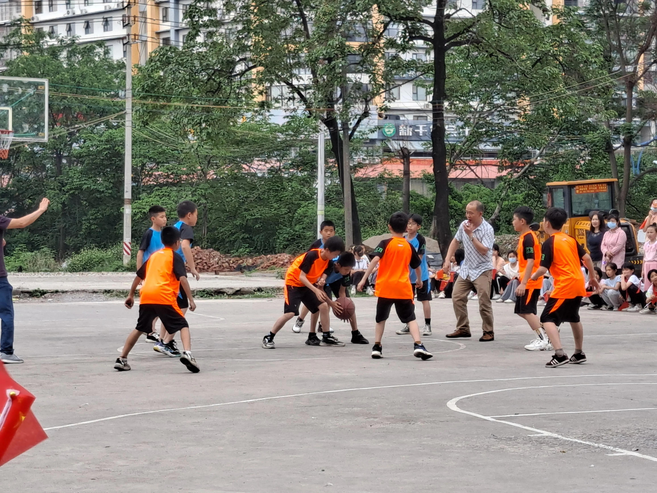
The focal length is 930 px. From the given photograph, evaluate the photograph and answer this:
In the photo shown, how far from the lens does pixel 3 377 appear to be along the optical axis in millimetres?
2727

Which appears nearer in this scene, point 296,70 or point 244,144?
point 296,70

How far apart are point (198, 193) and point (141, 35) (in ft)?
26.6

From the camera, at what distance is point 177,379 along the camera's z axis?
951cm

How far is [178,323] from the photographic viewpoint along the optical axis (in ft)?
32.9

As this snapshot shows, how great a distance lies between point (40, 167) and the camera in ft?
164

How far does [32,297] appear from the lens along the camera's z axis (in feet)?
75.6

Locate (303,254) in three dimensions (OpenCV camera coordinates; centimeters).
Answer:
(-33, 10, 1228)

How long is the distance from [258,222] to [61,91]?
43.8 ft

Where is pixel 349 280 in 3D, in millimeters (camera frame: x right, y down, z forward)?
(338, 540, 14797)

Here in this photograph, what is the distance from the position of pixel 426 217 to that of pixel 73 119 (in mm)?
19989

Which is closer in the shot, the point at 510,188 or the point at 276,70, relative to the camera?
the point at 276,70

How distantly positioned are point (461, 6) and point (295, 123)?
9849 mm

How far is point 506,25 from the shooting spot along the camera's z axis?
98.6 ft

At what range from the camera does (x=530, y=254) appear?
39.3 ft

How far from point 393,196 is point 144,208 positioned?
1262 centimetres

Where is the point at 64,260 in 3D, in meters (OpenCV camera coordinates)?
(-13.09, 0.72, 45.94)

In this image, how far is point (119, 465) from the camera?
5672 mm

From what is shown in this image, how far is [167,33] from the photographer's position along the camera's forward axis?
238ft

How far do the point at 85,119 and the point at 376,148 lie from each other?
1612 cm

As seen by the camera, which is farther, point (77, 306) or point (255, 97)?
point (255, 97)

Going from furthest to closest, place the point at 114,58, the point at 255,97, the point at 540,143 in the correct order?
1. the point at 114,58
2. the point at 540,143
3. the point at 255,97

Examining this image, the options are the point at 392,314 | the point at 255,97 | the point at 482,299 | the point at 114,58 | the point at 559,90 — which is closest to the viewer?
the point at 482,299
